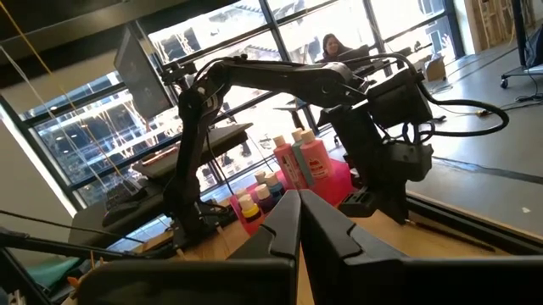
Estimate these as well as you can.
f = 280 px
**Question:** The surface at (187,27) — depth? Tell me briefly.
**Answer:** It's 3.31 m away.

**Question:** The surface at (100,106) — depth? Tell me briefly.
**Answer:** It's 3.11 m away.

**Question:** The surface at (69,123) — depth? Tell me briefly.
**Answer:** It's 3.04 m away.

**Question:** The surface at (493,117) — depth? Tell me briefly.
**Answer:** It's 2.43 m away.

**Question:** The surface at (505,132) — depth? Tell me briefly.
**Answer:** It's 2.13 m away.

